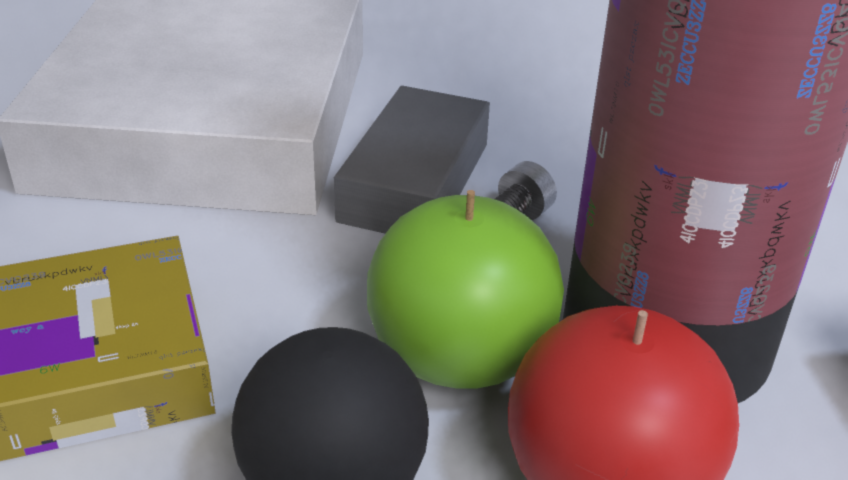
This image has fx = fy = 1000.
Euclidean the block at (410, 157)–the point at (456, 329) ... 12 centimeters
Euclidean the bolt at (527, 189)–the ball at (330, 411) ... 17 centimeters
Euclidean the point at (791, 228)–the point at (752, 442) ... 8 centimeters
